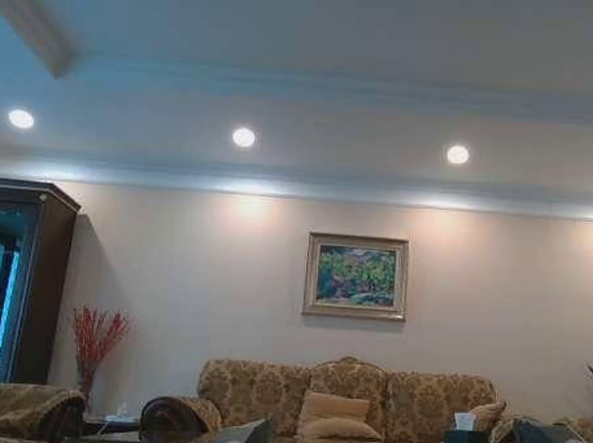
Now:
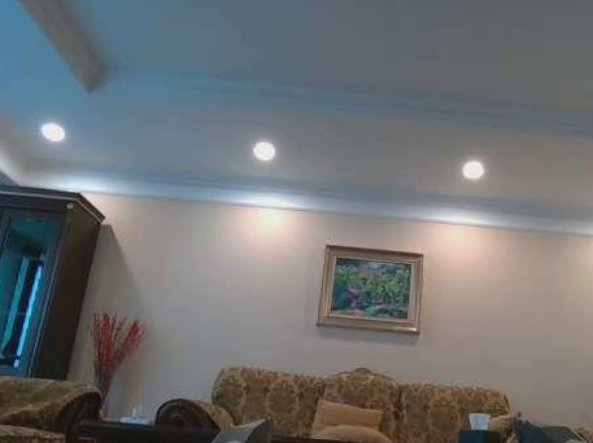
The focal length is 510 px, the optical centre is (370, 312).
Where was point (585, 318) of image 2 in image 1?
[570, 302]
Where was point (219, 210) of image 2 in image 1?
[199, 198]
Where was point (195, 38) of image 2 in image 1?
[167, 22]
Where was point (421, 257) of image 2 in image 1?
[405, 243]
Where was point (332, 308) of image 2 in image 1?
[317, 297]
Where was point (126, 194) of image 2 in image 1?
[102, 183]
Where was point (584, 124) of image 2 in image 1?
[570, 109]
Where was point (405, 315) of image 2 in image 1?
[391, 302]
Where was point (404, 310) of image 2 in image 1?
[389, 297]
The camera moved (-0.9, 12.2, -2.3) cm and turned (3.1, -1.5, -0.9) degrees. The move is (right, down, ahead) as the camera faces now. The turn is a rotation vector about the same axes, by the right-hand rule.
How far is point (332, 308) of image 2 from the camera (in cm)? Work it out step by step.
Match in image 1: (317, 297)
Lens distortion: small
With the camera's turn undone = (317, 297) rotated by (-3.1, 1.5, 0.9) degrees = (330, 324)
Disparity in y = 324 - 308 = 16 px
Pixels from centre = 324 - 312 = 12 px
Depth = (focal length × move down - pixels from centre × move ahead) / disparity = (510 × 12.2 - 12 × (-2.3)) / 16 = (6222 - (-27.6)) / 16 = 6249.6 / 16 = 390.6 cm
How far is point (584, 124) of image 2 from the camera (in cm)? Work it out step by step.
Match in image 1: (570, 109)
Lens distortion: small
With the camera's turn undone = (570, 109) rotated by (-3.1, 1.5, 0.9) degrees = (584, 142)
Disparity in y = 142 - 124 = 18 px
Pixels from centre = 142 - 312 = -170 px
Depth = (focal length × move down - pixels from centre × move ahead) / disparity = (510 × 12.2 - (-170) × (-2.3)) / 18 = (6222 - 391) / 18 = 5831 / 18 = 323.9 cm
